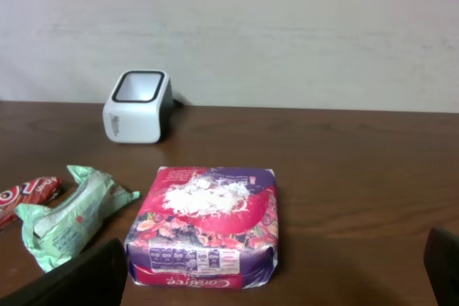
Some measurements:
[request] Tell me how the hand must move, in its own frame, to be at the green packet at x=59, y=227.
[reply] left: 0.194 metres, down: 0.104 metres, forward: 0.143 metres
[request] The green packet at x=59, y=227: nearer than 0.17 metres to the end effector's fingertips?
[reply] nope
